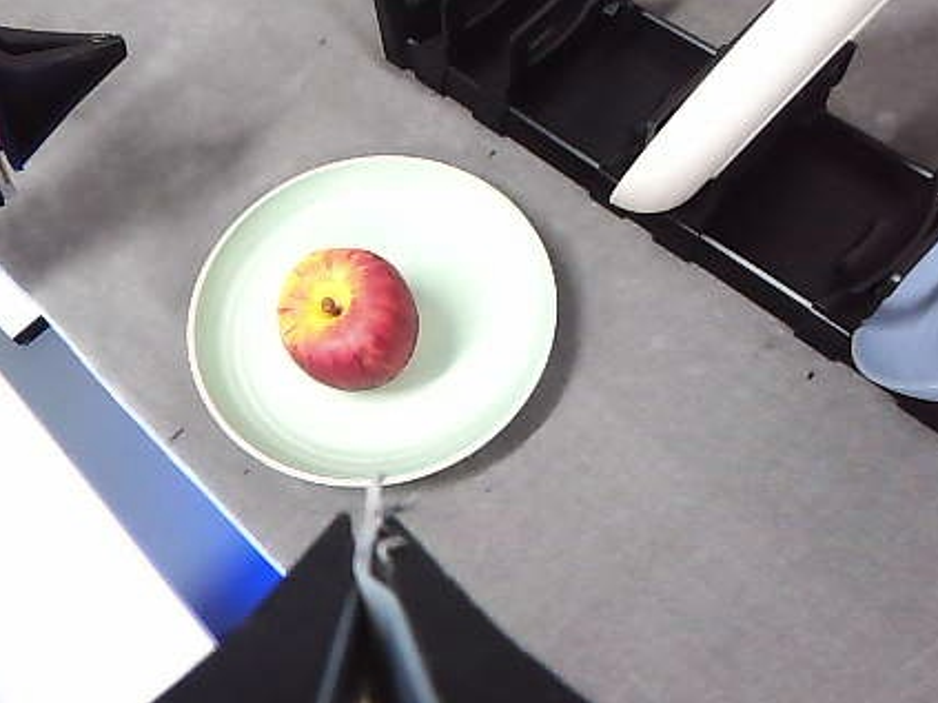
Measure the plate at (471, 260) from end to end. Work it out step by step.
True size ≈ 19.7 cm
Edges: (189, 320), (555, 320)
Size in the image = 555 − 189 = 366 px
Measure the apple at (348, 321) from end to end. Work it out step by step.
True size ≈ 7.0 cm
Edges: (348, 249), (348, 389)
Size in the image = 389 − 249 = 140 px
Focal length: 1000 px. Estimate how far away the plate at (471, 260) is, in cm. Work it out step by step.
Depth = focal length × true size / size in the image = 1000 × 19.7 / 366 = 53.8 cm
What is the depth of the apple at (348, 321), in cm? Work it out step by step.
Depth = focal length × true size / size in the image = 1000 × 7.0 / 140 = 50.0 cm
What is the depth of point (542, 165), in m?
0.585
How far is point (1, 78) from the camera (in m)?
0.463
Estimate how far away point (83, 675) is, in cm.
49.3
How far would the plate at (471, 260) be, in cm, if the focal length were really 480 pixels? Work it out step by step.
Depth = focal length × true size / size in the image = 480 × 19.7 / 366 = 25.8 cm
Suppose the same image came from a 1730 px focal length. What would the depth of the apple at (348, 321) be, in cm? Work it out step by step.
Depth = focal length × true size / size in the image = 1730 × 7.0 / 140 = 86.5 cm
